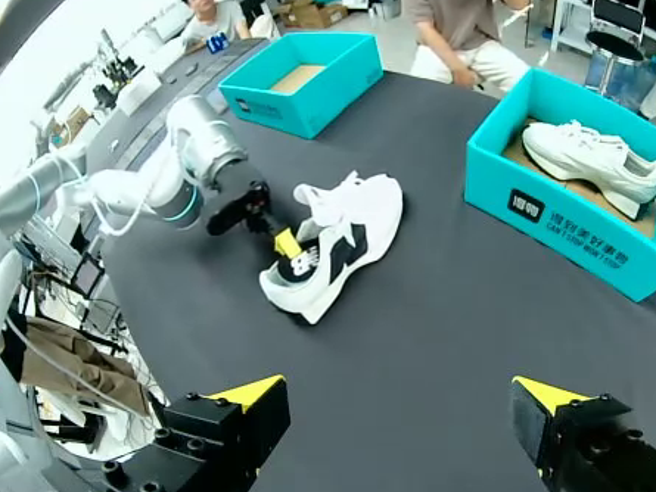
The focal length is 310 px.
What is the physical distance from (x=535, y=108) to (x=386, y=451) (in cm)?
71.8

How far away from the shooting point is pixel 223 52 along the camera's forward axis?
57.66 inches

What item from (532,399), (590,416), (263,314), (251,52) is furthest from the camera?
(251,52)

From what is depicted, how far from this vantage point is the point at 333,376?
1.470 ft

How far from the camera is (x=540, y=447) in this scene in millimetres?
68

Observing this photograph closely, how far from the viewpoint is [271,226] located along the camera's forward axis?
462 millimetres

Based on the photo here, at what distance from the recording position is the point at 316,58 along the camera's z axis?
0.885 m

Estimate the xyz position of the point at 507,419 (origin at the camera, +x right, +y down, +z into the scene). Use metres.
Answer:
(0.237, 0.242, 0.325)

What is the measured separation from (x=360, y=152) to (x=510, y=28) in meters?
2.827

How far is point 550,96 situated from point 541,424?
65.2cm

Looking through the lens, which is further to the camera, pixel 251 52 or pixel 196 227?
pixel 251 52

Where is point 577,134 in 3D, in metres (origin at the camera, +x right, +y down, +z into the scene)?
(0.418, -0.212, 0.387)

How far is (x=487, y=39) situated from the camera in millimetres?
1038

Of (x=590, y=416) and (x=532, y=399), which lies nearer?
(x=590, y=416)

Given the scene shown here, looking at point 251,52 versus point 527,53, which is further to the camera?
point 527,53

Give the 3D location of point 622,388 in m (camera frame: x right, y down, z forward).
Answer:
(0.425, 0.211, 0.263)

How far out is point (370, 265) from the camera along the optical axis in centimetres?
51.1

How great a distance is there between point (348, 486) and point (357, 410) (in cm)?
12.7

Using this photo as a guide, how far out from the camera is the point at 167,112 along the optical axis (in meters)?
1.281

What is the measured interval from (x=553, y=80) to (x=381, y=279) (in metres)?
0.520

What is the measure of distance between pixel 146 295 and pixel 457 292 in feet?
2.387

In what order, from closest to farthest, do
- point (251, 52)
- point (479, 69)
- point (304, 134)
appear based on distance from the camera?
point (304, 134), point (479, 69), point (251, 52)

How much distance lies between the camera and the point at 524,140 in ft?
1.557
